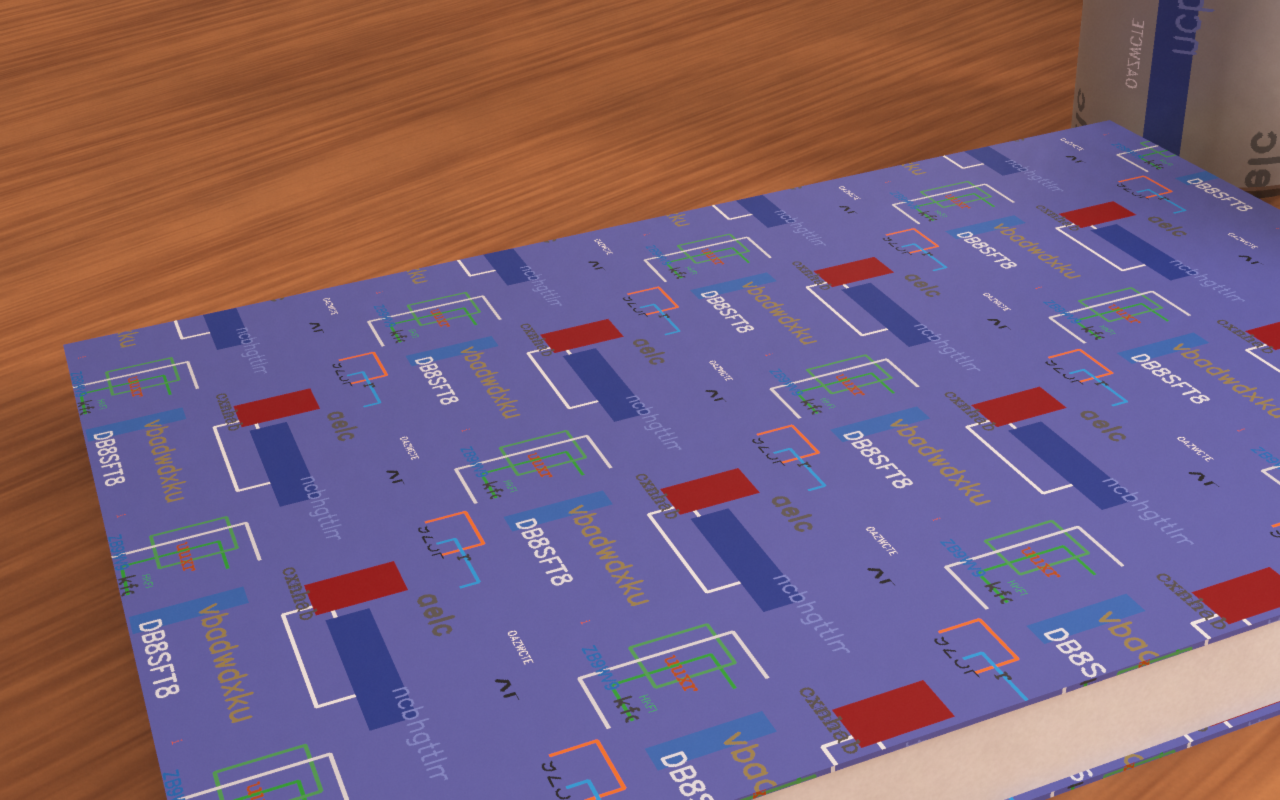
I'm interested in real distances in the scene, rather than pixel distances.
The straight-line distance between the spot at pixel (911, 766) and the spot at pixel (470, 22) is 37.2 cm.
Measured point to point, the spot at pixel (785, 307) and the spot at pixel (89, 529) are 13.3 cm apart.
The spot at pixel (89, 529) lies at roughly 29.1 cm from the camera.
Measured in 3D, the distance from the spot at pixel (282, 559) to the spot at pixel (1198, 64) is 24.0 cm.
The depth at the spot at pixel (725, 207) is 35.0 cm.
Judging by eye, the spot at pixel (785, 307) is 31.0 cm from the camera.
The distance between the camera and the spot at pixel (911, 766) comes out to 21.3 cm.
The depth of the spot at pixel (282, 559) is 24.7 cm.
